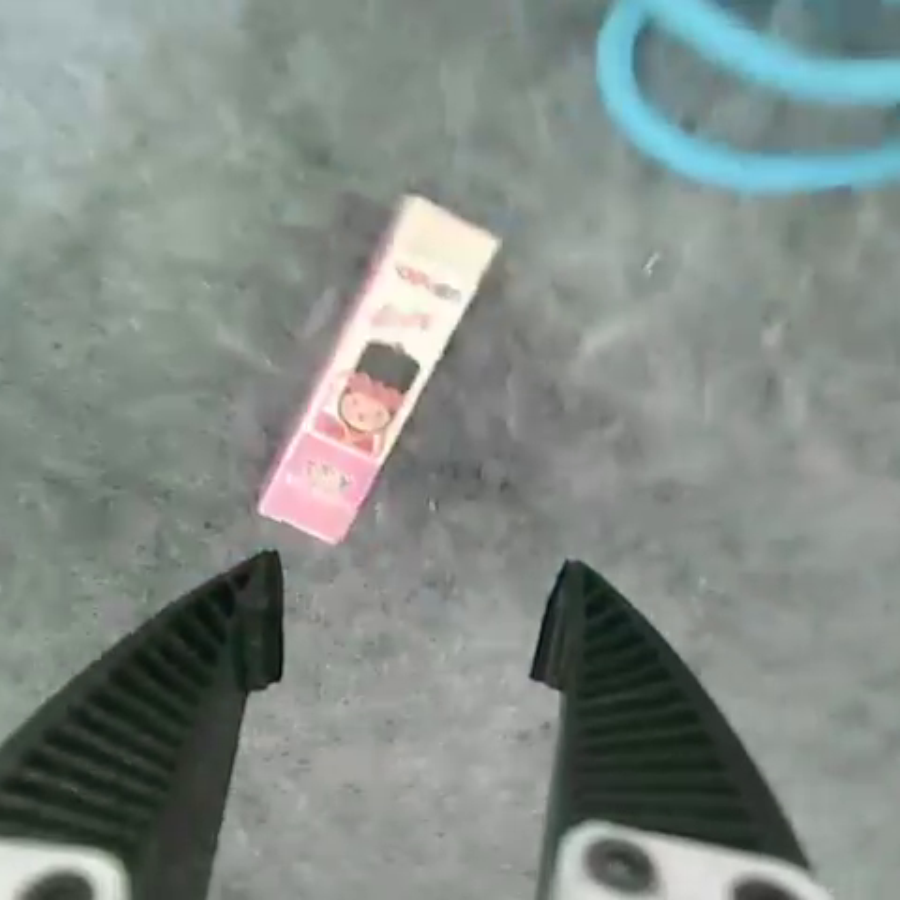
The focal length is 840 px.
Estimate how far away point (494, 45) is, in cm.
13.9
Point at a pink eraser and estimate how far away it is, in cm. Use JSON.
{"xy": [430, 263], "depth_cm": 13.4}
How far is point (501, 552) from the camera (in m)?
0.164
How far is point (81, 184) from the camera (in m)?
0.149
